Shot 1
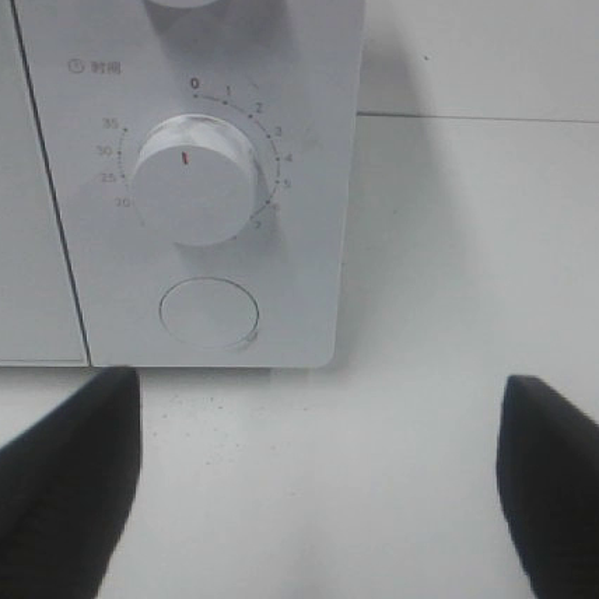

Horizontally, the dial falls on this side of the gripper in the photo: left
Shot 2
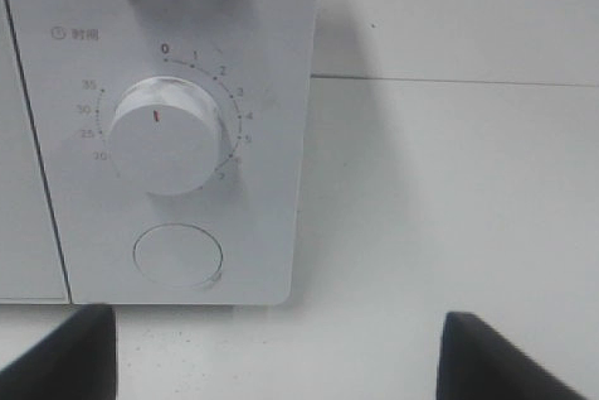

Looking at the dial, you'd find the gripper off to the right in this shot.
